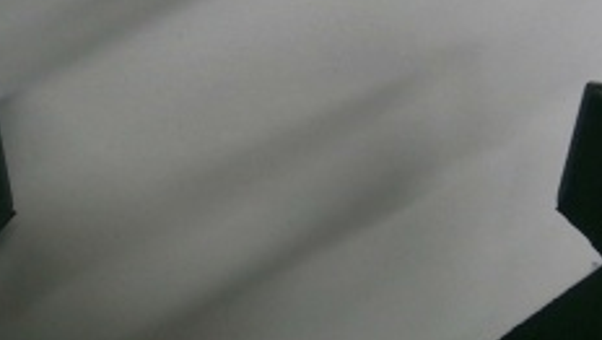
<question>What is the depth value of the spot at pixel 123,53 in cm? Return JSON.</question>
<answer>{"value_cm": 9.2}</answer>
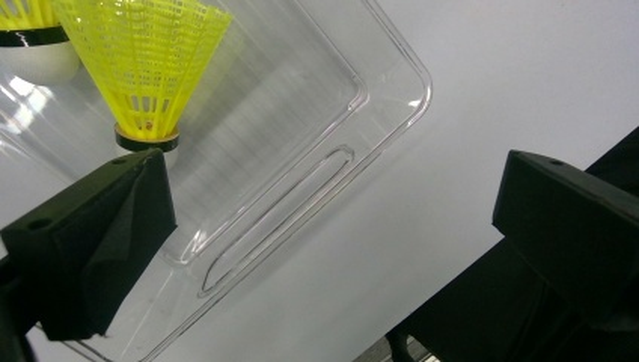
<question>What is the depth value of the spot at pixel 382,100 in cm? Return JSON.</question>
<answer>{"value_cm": 18.5}</answer>
